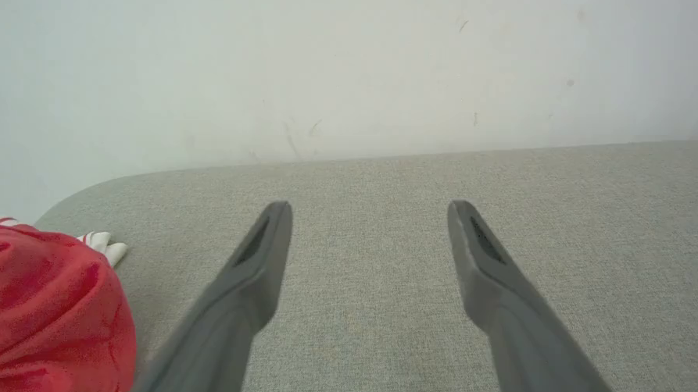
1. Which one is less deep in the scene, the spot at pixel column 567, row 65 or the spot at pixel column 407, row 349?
spot at pixel column 407, row 349
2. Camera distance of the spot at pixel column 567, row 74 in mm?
480
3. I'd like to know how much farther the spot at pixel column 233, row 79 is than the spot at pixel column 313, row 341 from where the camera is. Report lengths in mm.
248
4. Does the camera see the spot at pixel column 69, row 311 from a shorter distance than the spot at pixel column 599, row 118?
Yes
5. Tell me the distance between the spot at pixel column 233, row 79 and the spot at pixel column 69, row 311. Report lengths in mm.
351
